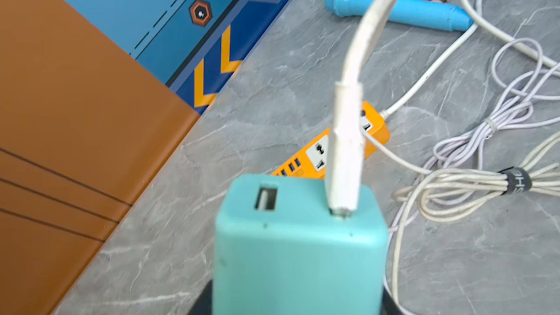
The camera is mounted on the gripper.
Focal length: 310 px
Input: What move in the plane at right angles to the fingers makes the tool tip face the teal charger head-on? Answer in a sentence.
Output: To center the teal charger on the tool axis, the gripper moves 0.1 cm to the right and 3.0 cm up.
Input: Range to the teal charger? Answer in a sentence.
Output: Along the camera's viewing axis, the teal charger is 6.8 cm out.
